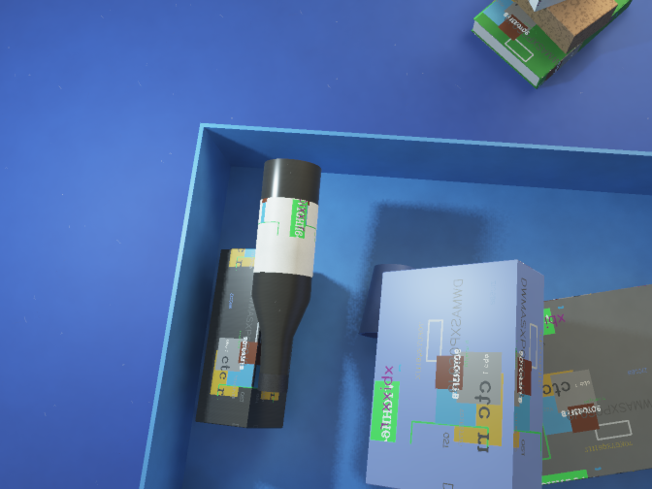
### Depth check: which is nearer the camera, the bottle at pixel x=283, y=262 or the spot at pixel x=476, y=63?
The bottle at pixel x=283, y=262

### Depth check: which is nearer the camera, the spot at pixel x=506, y=106 or the box at pixel x=459, y=378?
The box at pixel x=459, y=378

### Depth check: which is nearer the camera, the spot at pixel x=517, y=350 or the spot at pixel x=168, y=197?
The spot at pixel x=517, y=350

### Depth check: which is nearer the camera, the spot at pixel x=530, y=407 or the spot at pixel x=176, y=162?
The spot at pixel x=530, y=407

### Not the pixel distance, the real one: how far is the bottle at pixel x=283, y=262 from the box at pixel x=459, y=378? No need to be exact. Write numbers in words.
Two hundred one millimetres

### What distance separates the spot at pixel x=388, y=428 from the camera? No need to be exact. Write numbers in words.
Five hundred ninety millimetres

### How far is the spot at pixel x=517, y=350 from the spot at pixel x=476, y=63? No need to be exact. Write numbers in words.
Four hundred thirty-one millimetres

### If I drew a straight line from the spot at pixel x=506, y=106 to the spot at pixel x=388, y=428, how long would it be? No need to be exact. Write numbers in words.
Four hundred thirty-eight millimetres

